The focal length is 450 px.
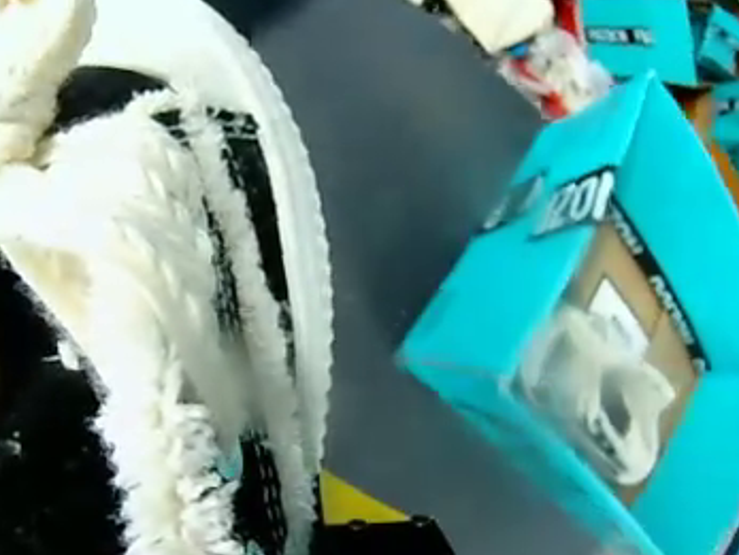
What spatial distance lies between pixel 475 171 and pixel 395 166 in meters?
0.080

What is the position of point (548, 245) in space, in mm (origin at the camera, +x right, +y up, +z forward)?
(114, 22, 270)

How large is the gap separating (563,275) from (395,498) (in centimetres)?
24.6

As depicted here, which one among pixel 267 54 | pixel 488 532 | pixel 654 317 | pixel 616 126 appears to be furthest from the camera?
pixel 654 317

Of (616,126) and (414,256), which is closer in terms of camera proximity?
(616,126)

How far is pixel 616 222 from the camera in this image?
0.437 meters

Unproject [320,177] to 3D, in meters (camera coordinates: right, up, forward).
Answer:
(-0.038, 0.082, 0.360)

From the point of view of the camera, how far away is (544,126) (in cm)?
43.5

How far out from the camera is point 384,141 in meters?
0.380

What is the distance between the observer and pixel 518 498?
15.76 inches

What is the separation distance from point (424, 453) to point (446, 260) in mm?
169

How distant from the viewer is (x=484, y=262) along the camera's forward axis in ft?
1.125

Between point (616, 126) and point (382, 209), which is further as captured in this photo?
point (382, 209)

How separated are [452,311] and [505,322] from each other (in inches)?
3.14

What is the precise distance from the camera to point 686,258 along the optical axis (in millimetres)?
396

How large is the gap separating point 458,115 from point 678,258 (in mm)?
279

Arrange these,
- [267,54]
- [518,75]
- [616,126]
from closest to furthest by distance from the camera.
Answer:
[616,126], [267,54], [518,75]

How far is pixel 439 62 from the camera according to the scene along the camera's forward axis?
1.328 feet

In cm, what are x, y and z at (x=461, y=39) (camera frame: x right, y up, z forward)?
(10.2, 24.7, 41.7)

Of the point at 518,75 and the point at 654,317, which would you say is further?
the point at 518,75

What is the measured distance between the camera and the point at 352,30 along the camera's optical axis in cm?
38.2

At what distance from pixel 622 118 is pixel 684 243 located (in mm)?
192

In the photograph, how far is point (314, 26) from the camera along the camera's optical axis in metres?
0.371
